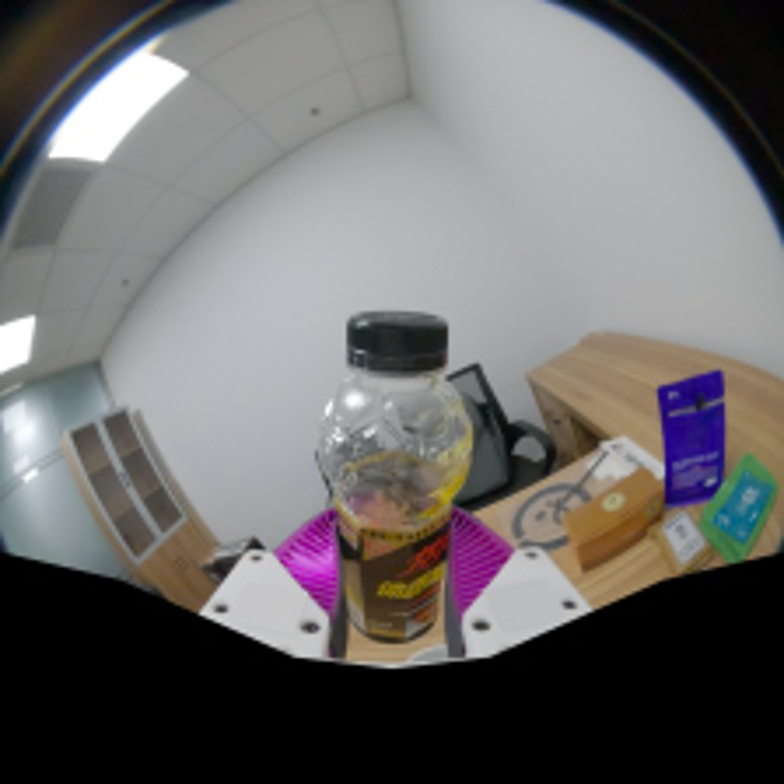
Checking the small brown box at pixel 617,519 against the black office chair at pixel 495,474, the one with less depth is the small brown box.
